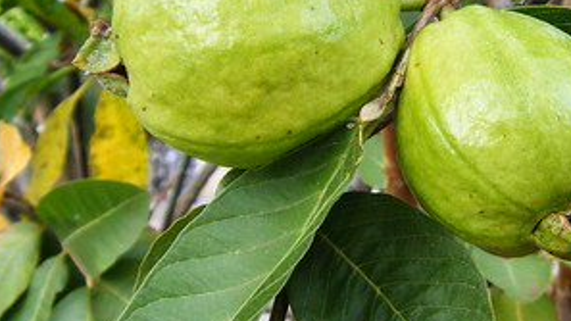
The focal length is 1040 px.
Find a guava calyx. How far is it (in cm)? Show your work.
Pixel: (102, 58)
Edges: (91, 24), (122, 97)
Apparent size = √((122 - 91)² + (97 - 24)²) = 79 px
Physical size ≈ 1.9 cm
Distance = focal length · physical size / apparent size = 1040 · 1.9 / 79 = 25.0 cm
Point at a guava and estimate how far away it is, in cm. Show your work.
Pixel: (252, 29)
Edges: (122, 56), (398, 2)
Apparent size = √((398 - 122)² + (56 - 2)²) = 281 px
Physical size ≈ 6.3 cm
Distance = focal length · physical size / apparent size = 1040 · 6.3 / 281 = 23.3 cm
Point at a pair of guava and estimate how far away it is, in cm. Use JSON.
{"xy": [331, 41], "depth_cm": 23.5}
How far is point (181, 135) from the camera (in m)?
0.235
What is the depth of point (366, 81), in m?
0.243
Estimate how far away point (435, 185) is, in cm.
23.8
